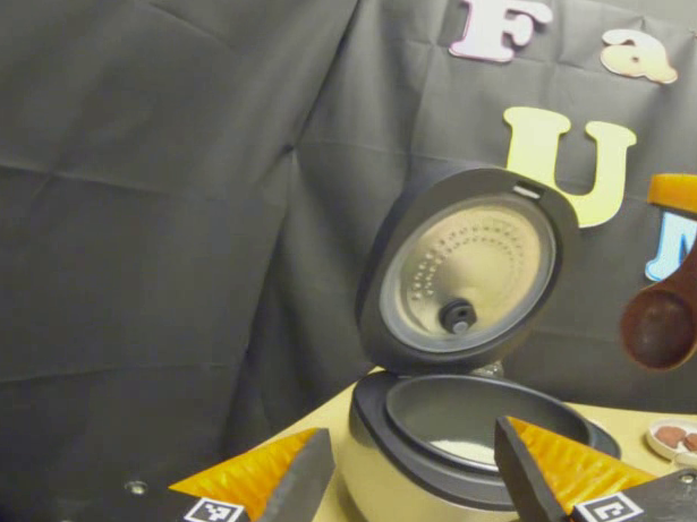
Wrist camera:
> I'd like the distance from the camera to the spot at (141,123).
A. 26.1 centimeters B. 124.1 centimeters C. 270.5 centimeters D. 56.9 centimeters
D
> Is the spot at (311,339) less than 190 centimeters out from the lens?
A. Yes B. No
A
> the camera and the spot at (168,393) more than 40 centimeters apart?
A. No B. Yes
B
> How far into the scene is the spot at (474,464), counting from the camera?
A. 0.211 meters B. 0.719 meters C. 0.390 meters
A
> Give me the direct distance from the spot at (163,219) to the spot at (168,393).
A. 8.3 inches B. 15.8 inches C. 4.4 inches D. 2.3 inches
B
